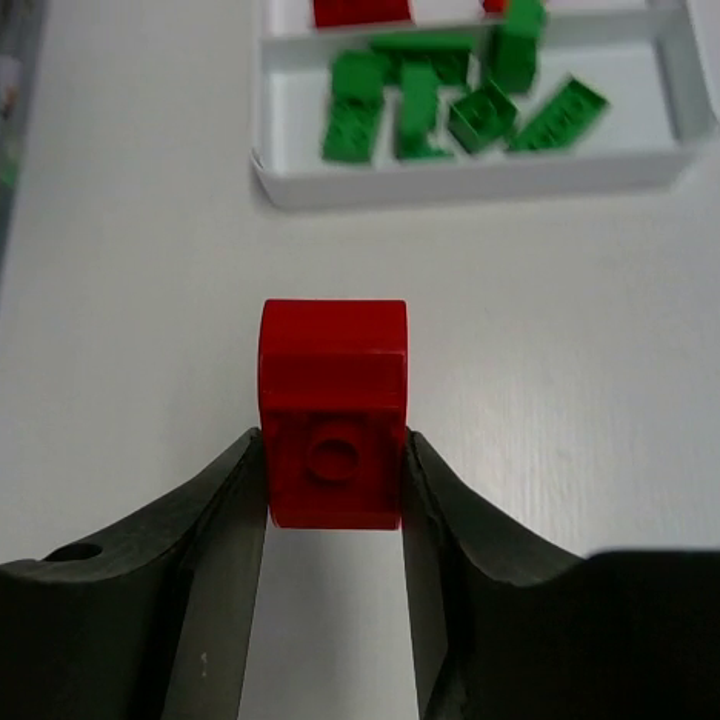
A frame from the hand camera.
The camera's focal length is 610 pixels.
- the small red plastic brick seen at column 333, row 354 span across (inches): 1.2
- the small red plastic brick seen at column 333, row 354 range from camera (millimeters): 127
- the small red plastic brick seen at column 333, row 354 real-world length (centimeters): 5.5
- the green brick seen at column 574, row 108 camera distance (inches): 14.8
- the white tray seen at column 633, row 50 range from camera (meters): 0.394
